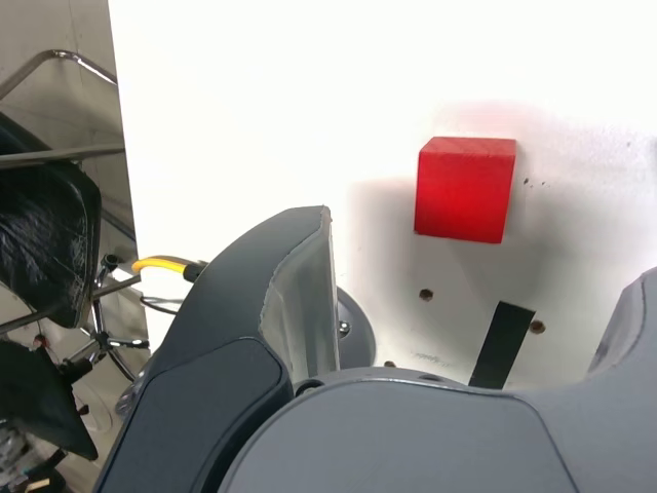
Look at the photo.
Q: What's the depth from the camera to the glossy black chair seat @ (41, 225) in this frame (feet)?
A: 2.9 feet
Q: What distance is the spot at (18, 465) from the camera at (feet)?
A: 8.7 feet
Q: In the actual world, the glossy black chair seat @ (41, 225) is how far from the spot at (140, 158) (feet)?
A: 2.6 feet
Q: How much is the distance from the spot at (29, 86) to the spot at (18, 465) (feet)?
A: 8.5 feet
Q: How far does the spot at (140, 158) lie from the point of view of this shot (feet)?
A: 1.0 feet
